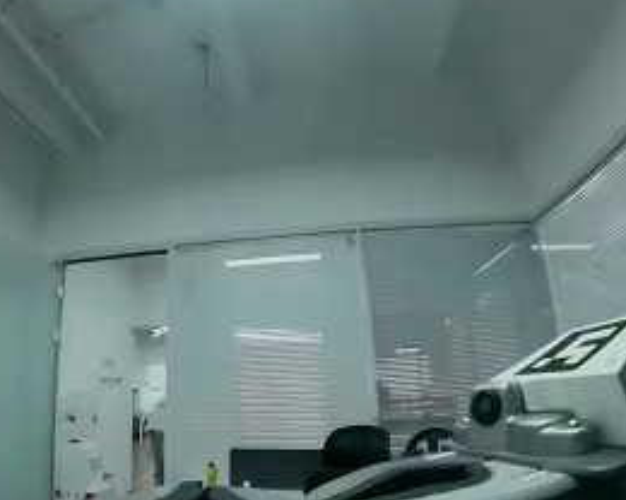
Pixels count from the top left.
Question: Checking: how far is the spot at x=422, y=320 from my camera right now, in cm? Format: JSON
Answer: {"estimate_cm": 233}

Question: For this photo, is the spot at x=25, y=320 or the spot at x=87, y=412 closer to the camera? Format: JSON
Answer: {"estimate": "spot at x=25, y=320"}

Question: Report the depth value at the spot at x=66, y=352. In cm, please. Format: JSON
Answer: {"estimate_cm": 225}

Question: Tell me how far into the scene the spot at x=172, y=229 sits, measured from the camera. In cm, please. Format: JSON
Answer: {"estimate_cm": 247}

